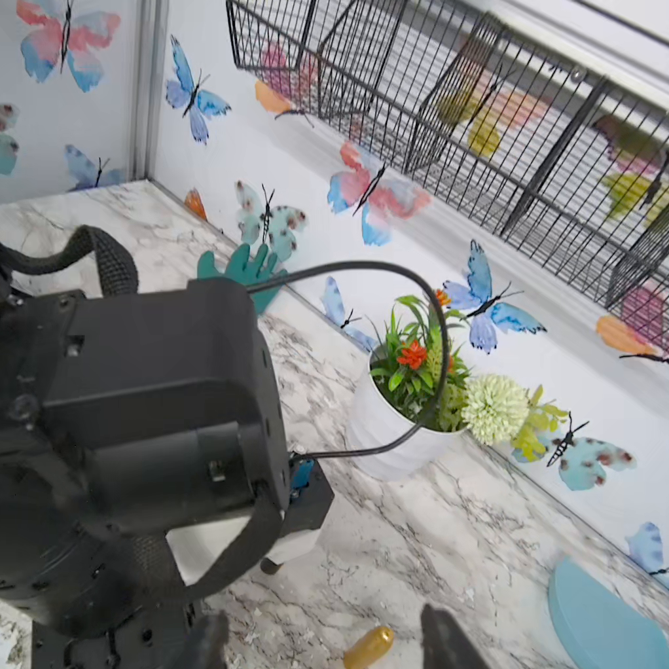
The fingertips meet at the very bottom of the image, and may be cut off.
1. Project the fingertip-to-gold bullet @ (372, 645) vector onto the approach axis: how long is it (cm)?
To be level with the gold bullet @ (372, 645), the gripper must still advance 16.1 centimetres.
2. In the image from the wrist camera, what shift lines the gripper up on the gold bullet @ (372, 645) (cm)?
Before approaching the gold bullet @ (372, 645), the arm must first move 4.5 centimetres right and 22.9 centimetres down.
